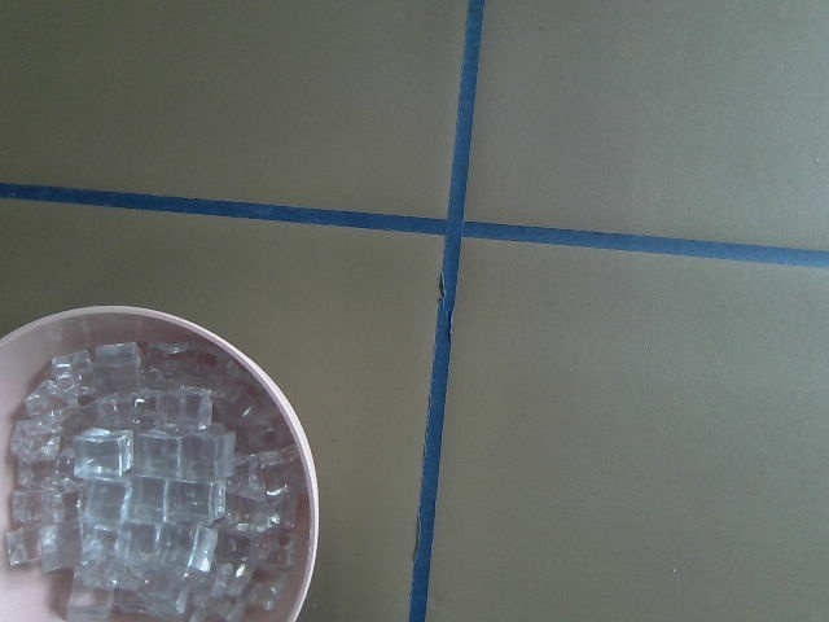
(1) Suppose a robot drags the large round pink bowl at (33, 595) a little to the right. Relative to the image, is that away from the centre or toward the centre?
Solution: Toward the centre.
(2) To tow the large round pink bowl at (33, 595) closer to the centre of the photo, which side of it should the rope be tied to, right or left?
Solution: Right.
